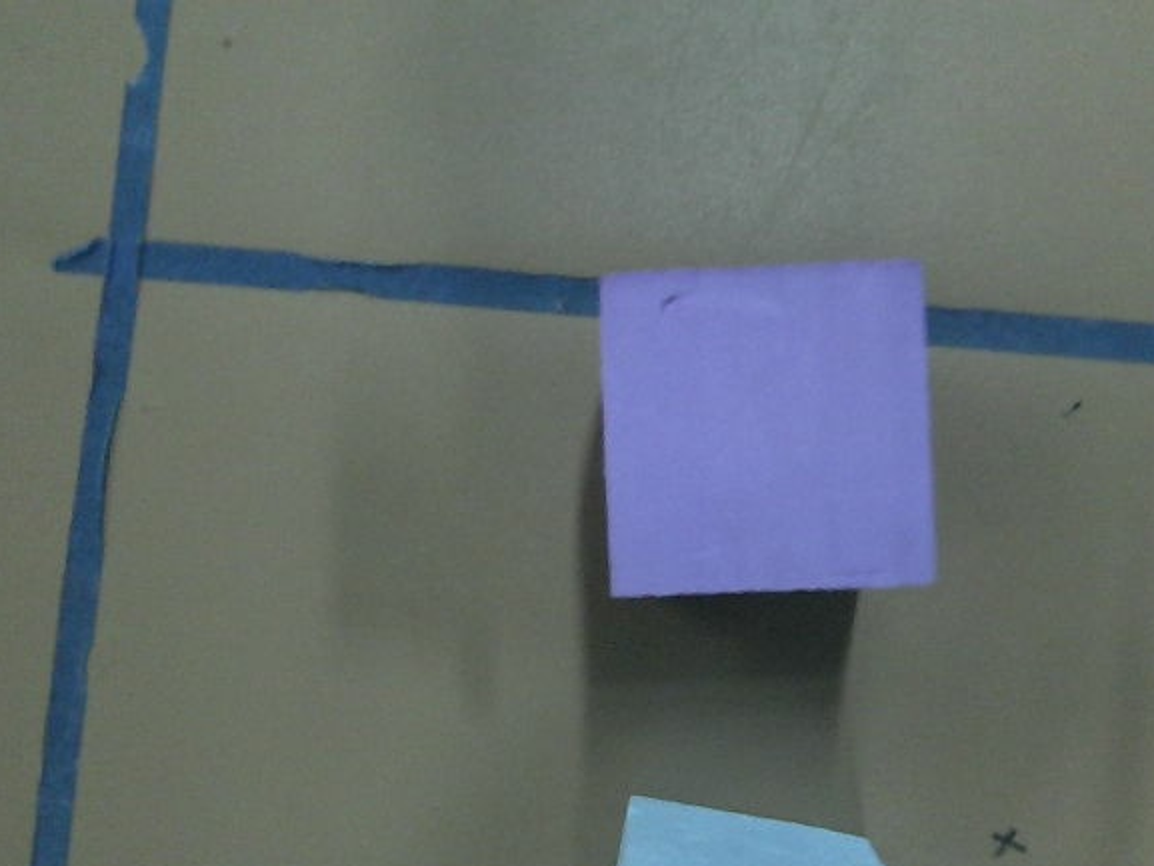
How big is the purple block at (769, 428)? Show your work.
Actual size ≈ 5.9 cm
Edges: (604, 436), (928, 422)
Apparent size = √((928 - 604)² + (436 - 422)²) = 324 px
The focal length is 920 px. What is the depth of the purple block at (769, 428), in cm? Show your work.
Depth = focal length · actual size / apparent size = 920 · 5.9 / 324 = 16.8 cm
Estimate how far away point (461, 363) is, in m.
0.229
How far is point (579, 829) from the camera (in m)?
0.225
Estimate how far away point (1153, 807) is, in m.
0.223
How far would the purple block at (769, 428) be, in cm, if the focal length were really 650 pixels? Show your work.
Depth = focal length · actual size / apparent size = 650 · 5.9 / 324 = 11.8 cm
